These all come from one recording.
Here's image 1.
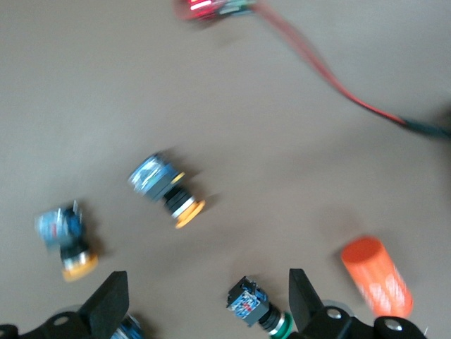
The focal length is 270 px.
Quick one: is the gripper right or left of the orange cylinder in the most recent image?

Left

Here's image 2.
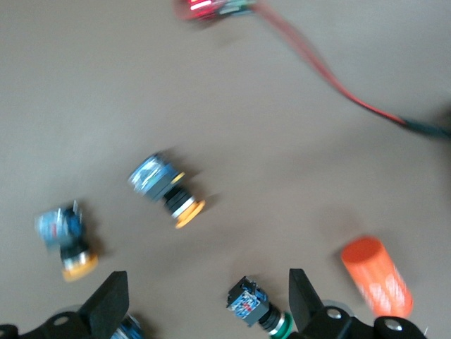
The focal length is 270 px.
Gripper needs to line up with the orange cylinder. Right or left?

Right

